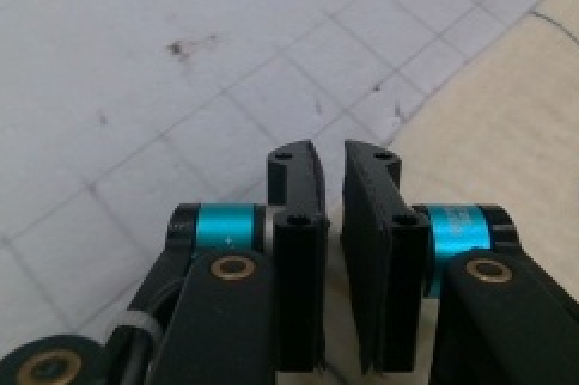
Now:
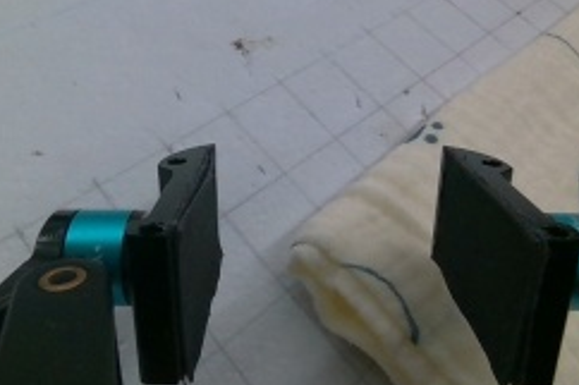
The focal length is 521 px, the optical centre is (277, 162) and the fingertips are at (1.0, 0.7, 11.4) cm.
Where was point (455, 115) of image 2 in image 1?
[435, 116]
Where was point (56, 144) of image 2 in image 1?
out of view
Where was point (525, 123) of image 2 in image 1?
[508, 133]
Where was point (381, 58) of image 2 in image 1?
[347, 49]
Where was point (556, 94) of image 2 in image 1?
[546, 90]
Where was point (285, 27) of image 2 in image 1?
[233, 20]
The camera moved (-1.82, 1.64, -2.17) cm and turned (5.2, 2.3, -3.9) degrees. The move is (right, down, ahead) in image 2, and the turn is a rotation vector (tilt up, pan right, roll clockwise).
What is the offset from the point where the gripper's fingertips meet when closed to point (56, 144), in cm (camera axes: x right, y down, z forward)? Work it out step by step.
In image 1: out of view, so can't triangulate
Estimated depth ~ 12.8 cm
Right of the camera = (x - centre x) * depth / focal length = (56 - 277) * 12.8 / 521 = -5.4 cm
Down from the camera = (y - centre y) * depth / focal length = (144 - 162) * 12.8 / 521 = -0.4 cm
Offset = (right, down, depth) - fingertips = (-5.4, -0.4, 12.8) - (1.0, 0.7, 11.4) = (-6.4, -1.1, 1.4) cm
If I closed now, would that point be between the fingertips? no
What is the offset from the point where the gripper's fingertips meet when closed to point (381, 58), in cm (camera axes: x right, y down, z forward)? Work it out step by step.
In image 1: (347, 49)
Lens distortion: small
Without the rotation = (347, 49) rotated by (-5.2, -2.3, 3.9) degrees = (331, 102)
Parallax in x = 331 - 381 = -50 px
Pixels from centre = 331 - 277 = 54 px
Depth = (focal length * move right - pixels from centre * move ahead) / parallax = (521 * (-1.82) - 54 * (-2.17)) / (-50) = (-948.22 - (-117.18)) / (-50) = -831.04 / (-50) = 16.6 cm
Right of the camera = (x - centre x) * depth / focal length = (381 - 277) * 16.6 / 521 = 3.3 cm
Down from the camera = (y - centre y) * depth / focal length = (58 - 162) * 16.6 / 521 = -3.3 cm
Offset = (right, down, depth) - fingertips = (3.3, -3.3, 16.6) - (1.0, 0.7, 11.4) = (2.3, -4.0, 5.2) cm
If I closed now, would that point be between the fingertips? no
